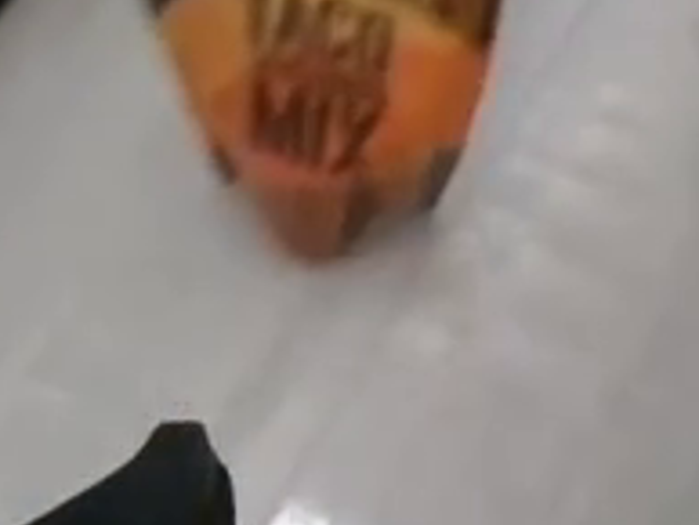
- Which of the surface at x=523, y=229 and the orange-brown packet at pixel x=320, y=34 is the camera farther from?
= surface at x=523, y=229
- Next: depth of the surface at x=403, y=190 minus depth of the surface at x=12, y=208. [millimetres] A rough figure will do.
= -51
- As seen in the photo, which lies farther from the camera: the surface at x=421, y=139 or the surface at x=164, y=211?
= surface at x=164, y=211
